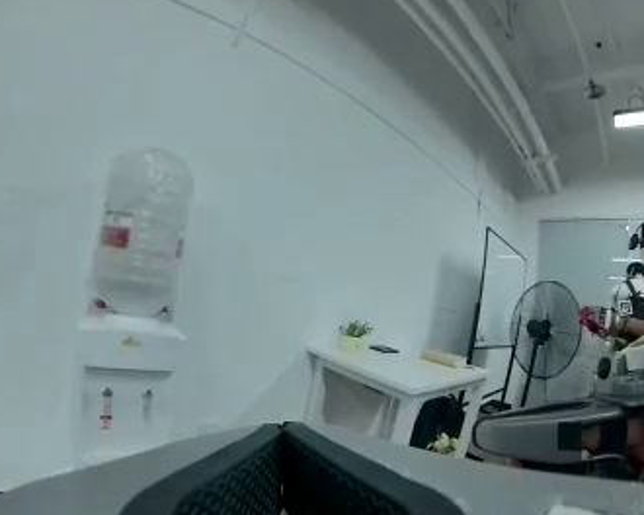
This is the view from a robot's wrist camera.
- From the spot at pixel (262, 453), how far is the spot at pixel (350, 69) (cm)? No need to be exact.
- 199cm.
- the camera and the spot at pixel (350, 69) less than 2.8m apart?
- Yes.
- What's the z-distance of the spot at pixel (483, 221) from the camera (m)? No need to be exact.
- 2.86m.
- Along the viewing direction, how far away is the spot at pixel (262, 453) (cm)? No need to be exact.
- 8cm.
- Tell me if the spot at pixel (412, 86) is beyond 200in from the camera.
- No.
